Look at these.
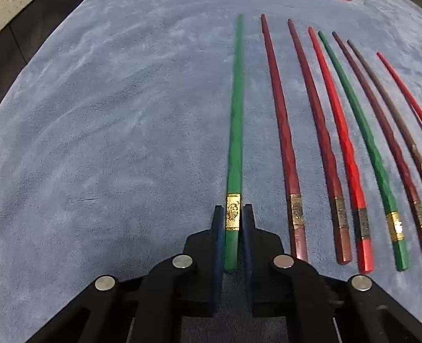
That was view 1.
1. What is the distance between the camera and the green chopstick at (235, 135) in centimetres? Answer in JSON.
{"estimate_cm": 16}
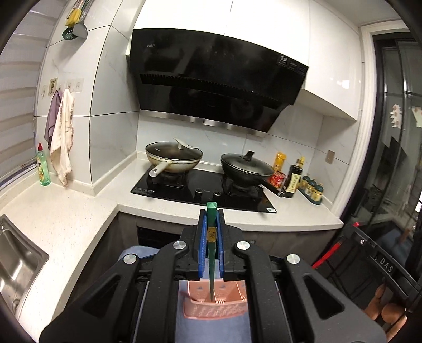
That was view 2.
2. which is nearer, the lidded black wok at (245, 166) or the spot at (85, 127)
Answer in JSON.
{"estimate": "spot at (85, 127)"}
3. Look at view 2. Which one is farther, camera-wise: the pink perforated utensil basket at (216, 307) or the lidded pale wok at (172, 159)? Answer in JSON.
{"estimate": "lidded pale wok"}
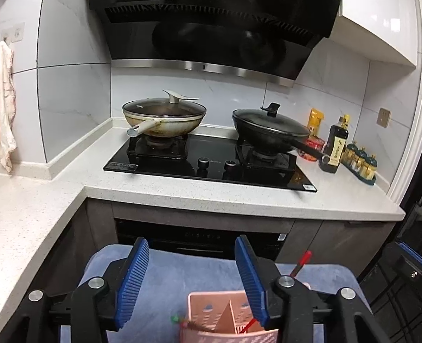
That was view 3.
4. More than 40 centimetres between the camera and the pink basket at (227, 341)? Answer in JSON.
{"estimate": false}
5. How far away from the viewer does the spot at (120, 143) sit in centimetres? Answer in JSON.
{"estimate_cm": 88}
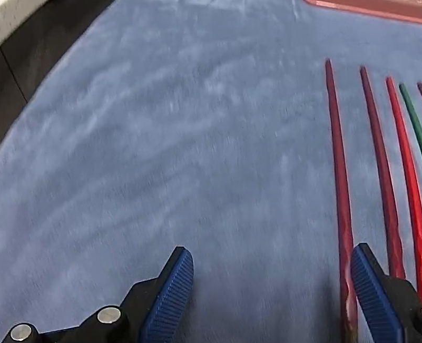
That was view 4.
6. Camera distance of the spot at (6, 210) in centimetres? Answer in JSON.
{"estimate_cm": 19}
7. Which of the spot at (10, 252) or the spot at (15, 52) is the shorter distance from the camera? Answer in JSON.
{"estimate": "spot at (10, 252)"}
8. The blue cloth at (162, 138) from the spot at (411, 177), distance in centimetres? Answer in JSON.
{"estimate_cm": 16}
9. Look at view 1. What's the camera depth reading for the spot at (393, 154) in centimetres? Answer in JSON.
{"estimate_cm": 16}
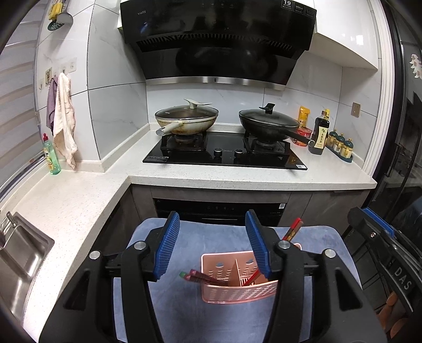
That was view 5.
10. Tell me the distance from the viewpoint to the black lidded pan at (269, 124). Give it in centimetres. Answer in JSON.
{"estimate_cm": 66}
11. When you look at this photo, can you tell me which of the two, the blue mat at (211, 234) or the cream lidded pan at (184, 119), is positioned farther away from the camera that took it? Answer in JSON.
{"estimate": "cream lidded pan"}
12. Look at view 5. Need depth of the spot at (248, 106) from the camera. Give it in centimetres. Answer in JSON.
{"estimate_cm": 100}
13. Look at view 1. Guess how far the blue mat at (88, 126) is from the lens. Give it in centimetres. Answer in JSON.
{"estimate_cm": 16}
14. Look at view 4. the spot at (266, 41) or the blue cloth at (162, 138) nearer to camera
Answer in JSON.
{"estimate": "blue cloth at (162, 138)"}
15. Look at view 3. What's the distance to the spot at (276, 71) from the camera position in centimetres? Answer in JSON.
{"estimate_cm": 90}
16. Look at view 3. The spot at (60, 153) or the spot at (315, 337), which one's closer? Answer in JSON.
{"estimate": "spot at (315, 337)"}
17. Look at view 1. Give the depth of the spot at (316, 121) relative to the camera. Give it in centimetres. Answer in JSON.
{"estimate_cm": 17}
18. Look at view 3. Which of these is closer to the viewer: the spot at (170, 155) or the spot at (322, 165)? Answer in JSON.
{"estimate": "spot at (170, 155)"}
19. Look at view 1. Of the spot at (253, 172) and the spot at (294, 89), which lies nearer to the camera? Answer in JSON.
{"estimate": "spot at (253, 172)"}
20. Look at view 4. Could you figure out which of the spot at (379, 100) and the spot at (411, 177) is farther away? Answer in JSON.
{"estimate": "spot at (379, 100)"}
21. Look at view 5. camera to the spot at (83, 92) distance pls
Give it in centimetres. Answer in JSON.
{"estimate_cm": 42}
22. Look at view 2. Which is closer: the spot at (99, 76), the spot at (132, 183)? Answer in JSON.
{"estimate": "spot at (99, 76)"}
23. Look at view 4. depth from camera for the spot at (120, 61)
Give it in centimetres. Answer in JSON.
{"estimate_cm": 26}
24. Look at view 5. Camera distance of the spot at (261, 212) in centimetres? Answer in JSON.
{"estimate_cm": 69}
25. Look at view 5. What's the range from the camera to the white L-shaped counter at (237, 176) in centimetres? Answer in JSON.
{"estimate_cm": 61}
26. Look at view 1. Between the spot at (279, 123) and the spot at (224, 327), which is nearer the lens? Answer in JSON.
{"estimate": "spot at (224, 327)"}
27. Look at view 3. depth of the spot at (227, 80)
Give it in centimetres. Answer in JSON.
{"estimate_cm": 101}
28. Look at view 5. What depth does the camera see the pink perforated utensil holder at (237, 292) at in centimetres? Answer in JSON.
{"estimate_cm": 22}
